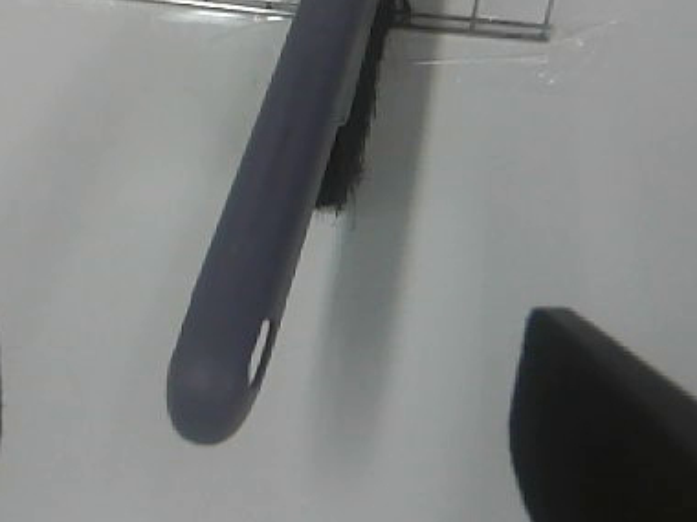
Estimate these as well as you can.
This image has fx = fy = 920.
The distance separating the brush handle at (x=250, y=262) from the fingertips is 17 centimetres.
